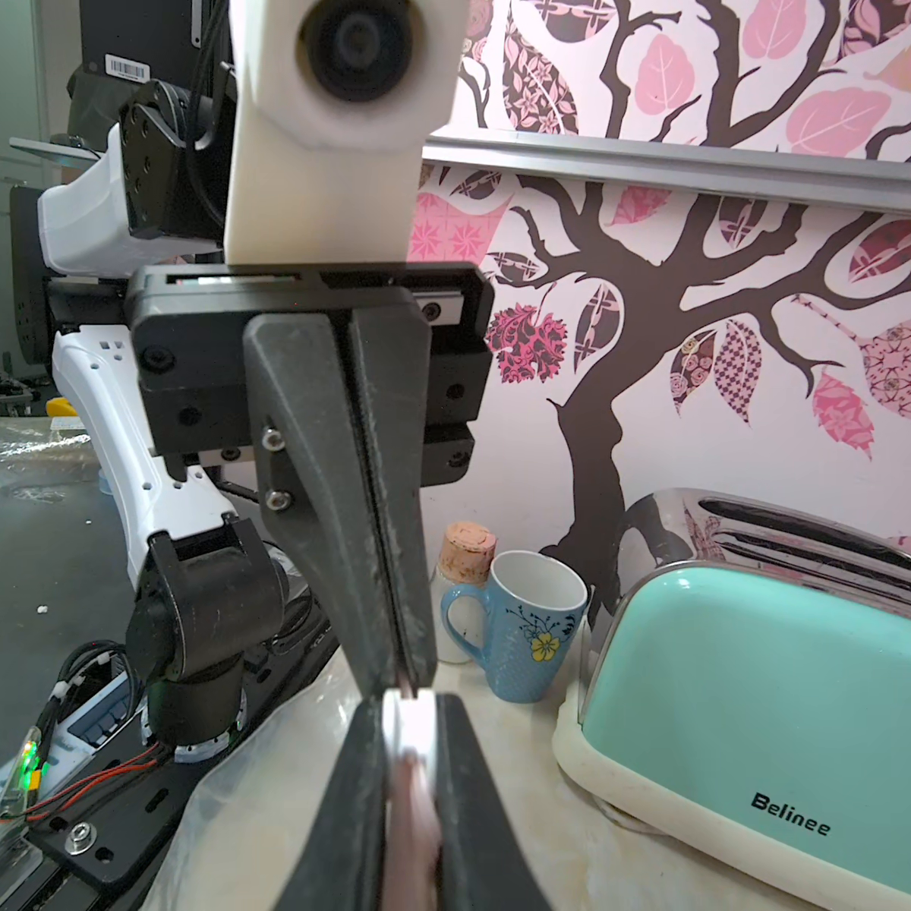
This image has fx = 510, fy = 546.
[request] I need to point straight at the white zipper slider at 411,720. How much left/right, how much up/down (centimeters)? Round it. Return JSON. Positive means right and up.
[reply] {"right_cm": 0, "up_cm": 1}
